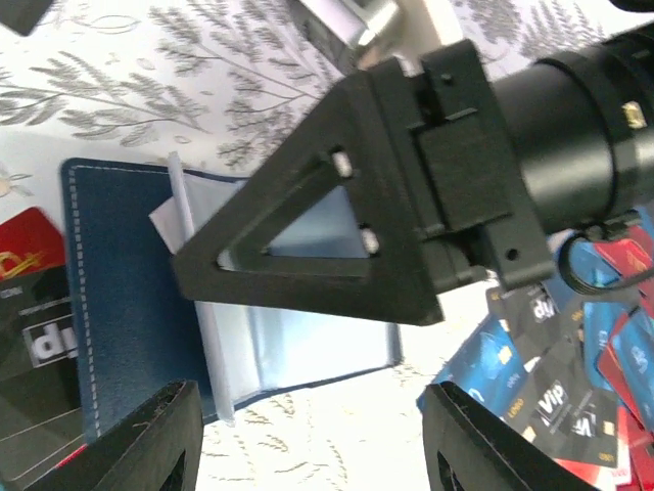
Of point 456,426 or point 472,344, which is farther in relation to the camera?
point 472,344

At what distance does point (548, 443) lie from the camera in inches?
11.80

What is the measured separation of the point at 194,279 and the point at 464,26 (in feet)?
0.929

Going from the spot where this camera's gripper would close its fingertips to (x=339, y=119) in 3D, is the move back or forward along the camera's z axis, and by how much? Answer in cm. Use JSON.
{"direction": "forward", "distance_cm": 1.7}

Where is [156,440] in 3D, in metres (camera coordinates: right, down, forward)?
(-0.027, 0.031, 0.068)

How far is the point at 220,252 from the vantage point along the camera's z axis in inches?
5.14

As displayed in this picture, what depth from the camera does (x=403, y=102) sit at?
0.361 feet

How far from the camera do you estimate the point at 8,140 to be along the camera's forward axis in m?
0.163

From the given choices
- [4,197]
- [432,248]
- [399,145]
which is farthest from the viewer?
[4,197]

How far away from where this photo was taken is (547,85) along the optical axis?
13.1 centimetres

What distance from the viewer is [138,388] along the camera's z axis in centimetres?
14.6

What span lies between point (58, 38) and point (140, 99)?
3.9cm

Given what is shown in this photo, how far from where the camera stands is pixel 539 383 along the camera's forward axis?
0.304 meters

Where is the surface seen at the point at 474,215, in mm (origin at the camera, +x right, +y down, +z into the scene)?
(36, -7, 110)

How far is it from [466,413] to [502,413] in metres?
0.238

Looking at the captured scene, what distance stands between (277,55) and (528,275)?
0.180 meters

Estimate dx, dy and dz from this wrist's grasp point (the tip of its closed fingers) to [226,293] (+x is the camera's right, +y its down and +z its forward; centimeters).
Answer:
(-2.8, -2.0, 3.6)

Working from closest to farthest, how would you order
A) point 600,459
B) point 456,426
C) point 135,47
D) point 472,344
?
point 456,426, point 135,47, point 472,344, point 600,459

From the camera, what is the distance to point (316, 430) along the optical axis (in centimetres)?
21.6

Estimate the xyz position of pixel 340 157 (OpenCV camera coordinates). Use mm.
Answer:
(3, -23, 116)

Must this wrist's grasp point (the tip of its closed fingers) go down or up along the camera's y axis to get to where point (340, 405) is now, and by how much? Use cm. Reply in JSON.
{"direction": "down", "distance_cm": 4.7}

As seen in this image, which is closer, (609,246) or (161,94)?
(161,94)

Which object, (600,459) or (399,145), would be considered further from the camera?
(600,459)

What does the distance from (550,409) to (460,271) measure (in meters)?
0.224

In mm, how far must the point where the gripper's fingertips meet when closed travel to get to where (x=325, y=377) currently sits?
119

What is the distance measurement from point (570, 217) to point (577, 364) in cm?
23.8

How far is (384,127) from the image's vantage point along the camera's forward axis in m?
0.110
